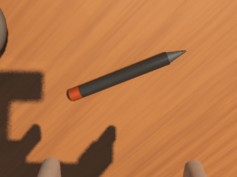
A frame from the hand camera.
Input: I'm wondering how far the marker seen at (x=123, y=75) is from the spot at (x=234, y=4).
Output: Around 102 millimetres.
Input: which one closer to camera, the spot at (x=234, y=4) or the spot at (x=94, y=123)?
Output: The spot at (x=234, y=4).
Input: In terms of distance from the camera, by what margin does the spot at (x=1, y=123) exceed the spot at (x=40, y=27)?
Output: Around 34 millimetres.
